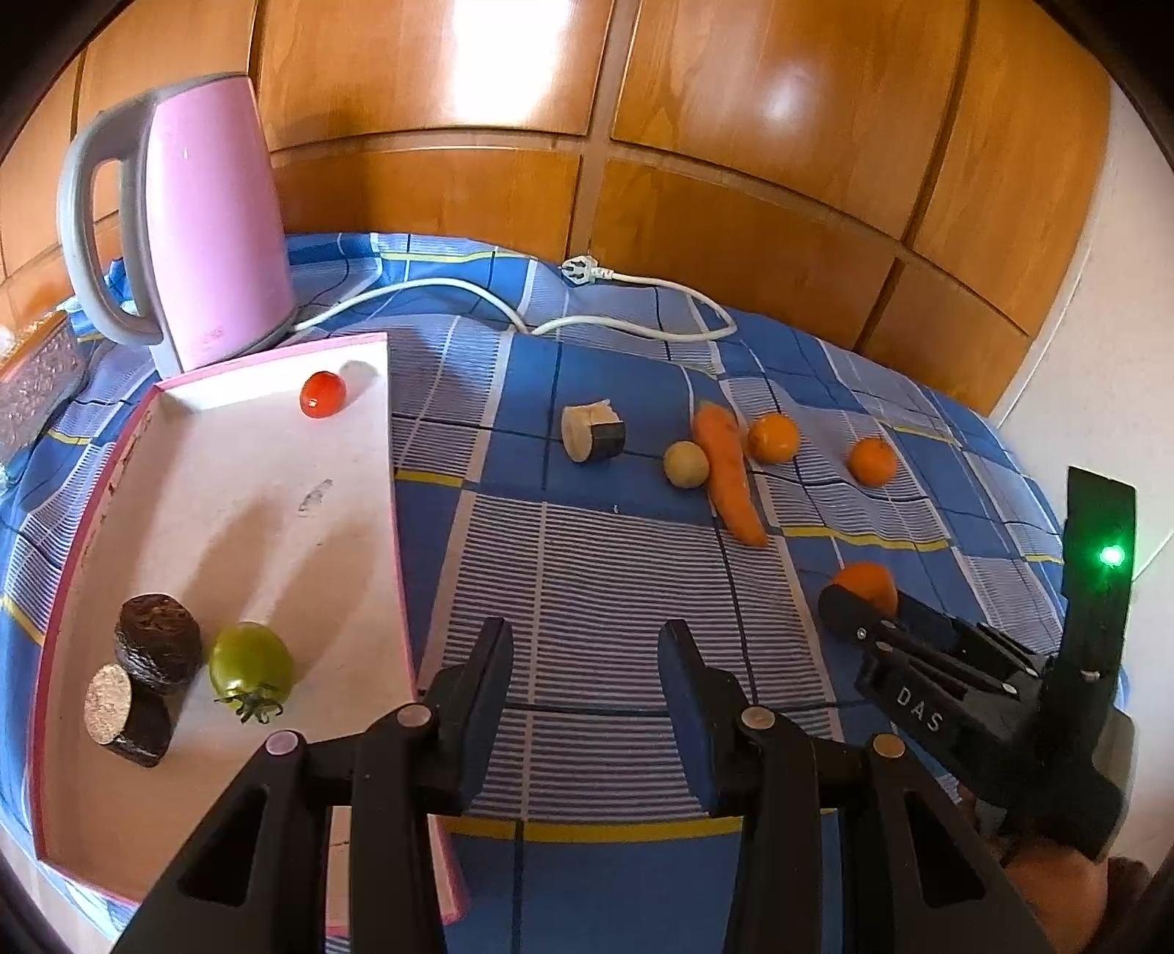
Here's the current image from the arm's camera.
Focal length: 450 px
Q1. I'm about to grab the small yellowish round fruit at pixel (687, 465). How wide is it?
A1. Roughly 0.026 m

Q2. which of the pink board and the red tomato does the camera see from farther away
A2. The red tomato

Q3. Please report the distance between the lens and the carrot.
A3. Roughly 0.262 m

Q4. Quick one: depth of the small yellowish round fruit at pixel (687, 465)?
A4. Roughly 0.244 m

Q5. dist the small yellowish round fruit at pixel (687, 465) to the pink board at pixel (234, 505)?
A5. Roughly 0.247 m

